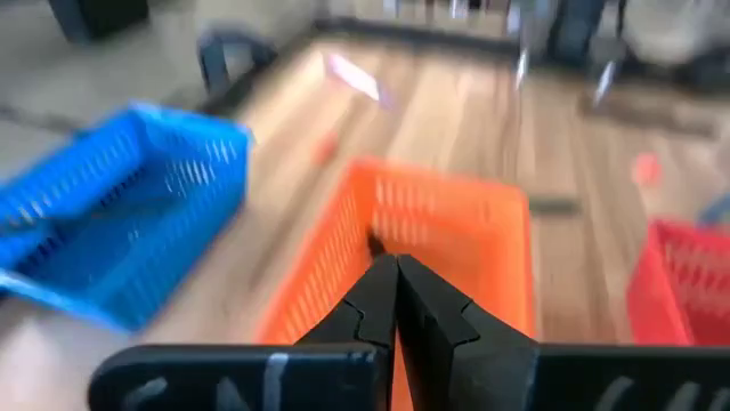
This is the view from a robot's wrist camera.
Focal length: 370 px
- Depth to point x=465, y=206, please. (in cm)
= 22.9
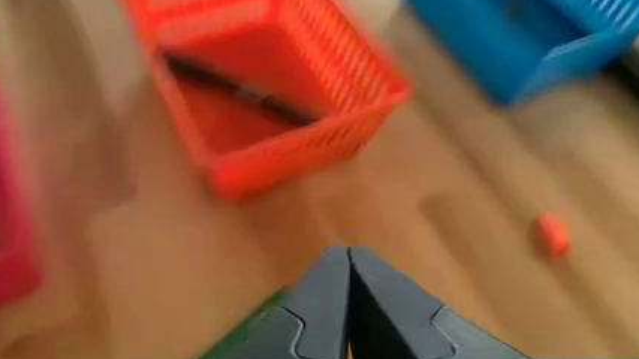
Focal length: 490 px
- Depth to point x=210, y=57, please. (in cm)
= 31.8
